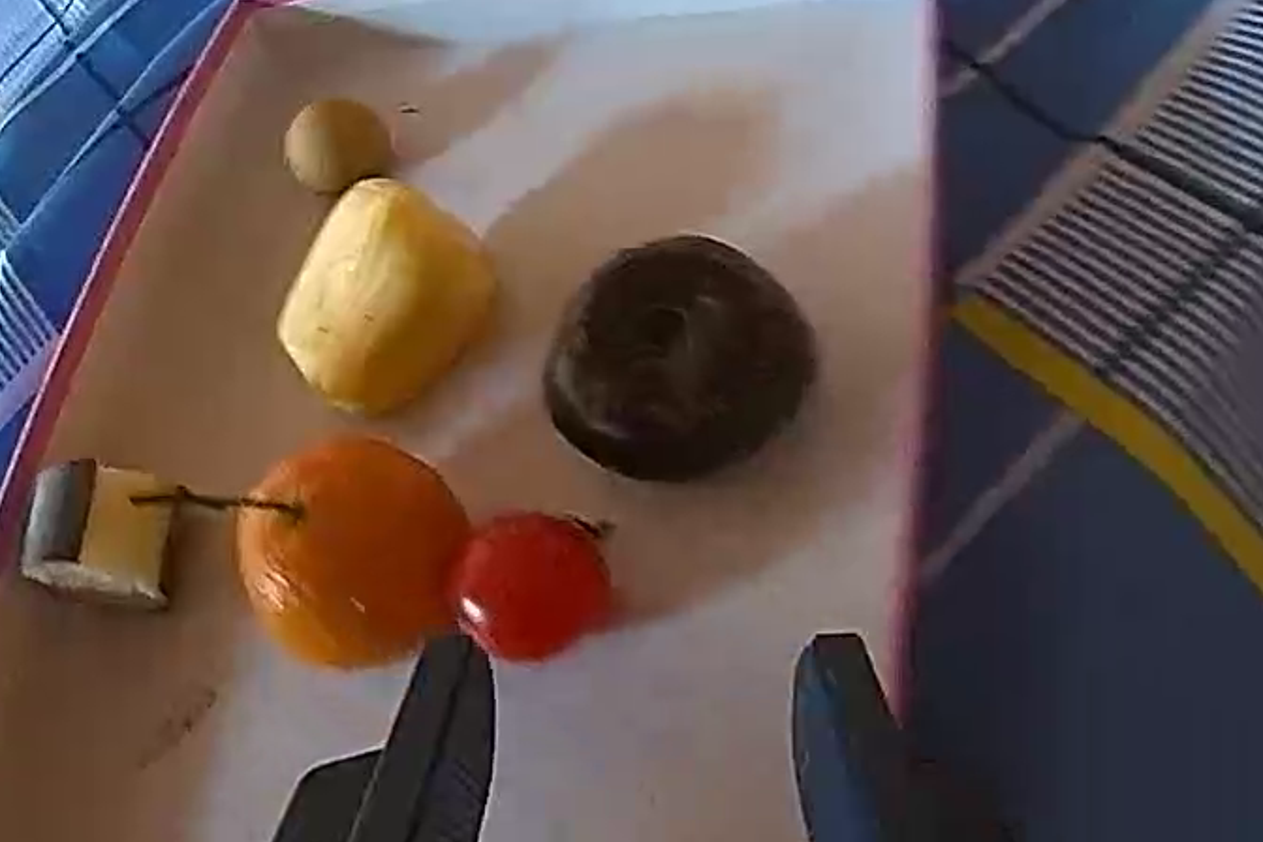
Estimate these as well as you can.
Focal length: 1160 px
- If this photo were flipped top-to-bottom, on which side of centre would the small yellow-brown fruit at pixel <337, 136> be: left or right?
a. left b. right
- a. left
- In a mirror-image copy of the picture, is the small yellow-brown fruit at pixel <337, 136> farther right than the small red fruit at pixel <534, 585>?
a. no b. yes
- b. yes
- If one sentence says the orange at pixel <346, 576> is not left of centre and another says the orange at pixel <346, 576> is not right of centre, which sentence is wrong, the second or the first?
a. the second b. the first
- b. the first
